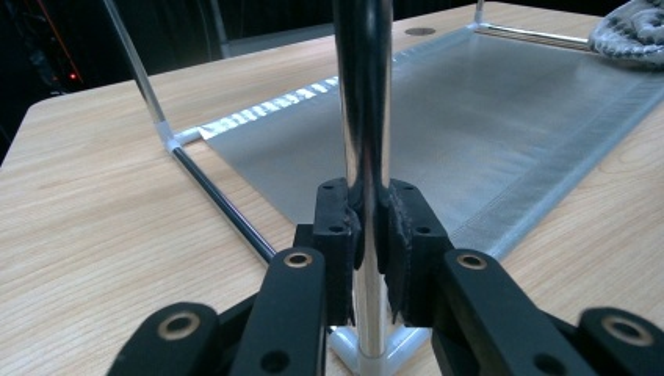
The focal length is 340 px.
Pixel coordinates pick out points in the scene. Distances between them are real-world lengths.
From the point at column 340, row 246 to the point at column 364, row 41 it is 4.4 centimeters.
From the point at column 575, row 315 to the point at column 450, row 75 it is 30.8 centimeters.
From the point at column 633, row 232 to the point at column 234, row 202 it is 24.5 centimeters.
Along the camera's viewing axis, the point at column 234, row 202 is 24.0 centimeters out.
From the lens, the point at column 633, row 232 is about 19.1 centimeters away.
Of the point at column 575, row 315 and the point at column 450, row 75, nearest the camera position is the point at column 575, row 315.
